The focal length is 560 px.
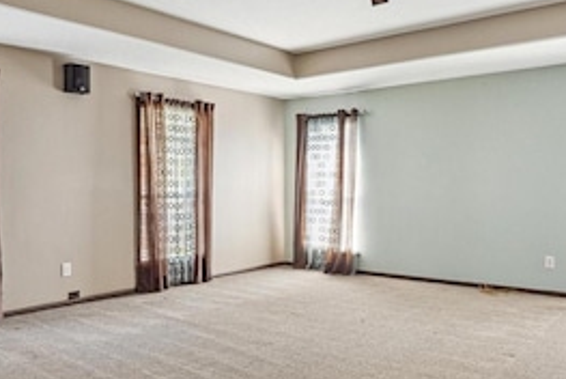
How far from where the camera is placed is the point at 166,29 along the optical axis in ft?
16.7

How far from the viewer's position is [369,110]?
23.9 feet

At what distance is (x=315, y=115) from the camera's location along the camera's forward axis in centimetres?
764

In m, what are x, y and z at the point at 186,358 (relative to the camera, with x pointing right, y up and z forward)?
(-0.66, -1.17, 3.96)

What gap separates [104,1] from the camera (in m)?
4.59

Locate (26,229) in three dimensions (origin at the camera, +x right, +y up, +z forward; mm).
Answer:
(-2382, -369, 5371)

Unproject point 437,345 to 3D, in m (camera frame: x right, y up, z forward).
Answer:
(1.16, -1.15, 4.16)

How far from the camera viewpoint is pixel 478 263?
6.33 meters

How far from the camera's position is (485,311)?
520cm

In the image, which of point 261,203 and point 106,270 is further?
point 261,203

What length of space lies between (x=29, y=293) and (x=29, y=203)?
85cm

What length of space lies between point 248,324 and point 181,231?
213 cm

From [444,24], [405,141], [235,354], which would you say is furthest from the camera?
[405,141]

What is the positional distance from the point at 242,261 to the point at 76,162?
8.89 ft

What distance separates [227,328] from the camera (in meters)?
4.73

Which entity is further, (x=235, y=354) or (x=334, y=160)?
(x=334, y=160)

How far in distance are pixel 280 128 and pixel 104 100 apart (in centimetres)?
288

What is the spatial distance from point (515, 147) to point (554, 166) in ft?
1.48

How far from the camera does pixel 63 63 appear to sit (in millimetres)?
5620

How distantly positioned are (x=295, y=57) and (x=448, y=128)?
198 centimetres

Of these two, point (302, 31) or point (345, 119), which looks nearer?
point (302, 31)

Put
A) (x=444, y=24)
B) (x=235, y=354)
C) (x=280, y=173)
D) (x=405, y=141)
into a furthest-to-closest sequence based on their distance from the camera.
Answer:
(x=280, y=173) → (x=405, y=141) → (x=444, y=24) → (x=235, y=354)

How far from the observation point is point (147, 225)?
246 inches
